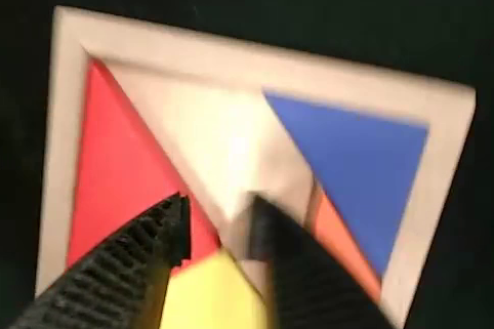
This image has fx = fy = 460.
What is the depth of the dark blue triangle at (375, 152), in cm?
14.3
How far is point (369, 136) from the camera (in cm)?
14.8
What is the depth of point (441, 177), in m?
0.150
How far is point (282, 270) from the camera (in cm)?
10.3
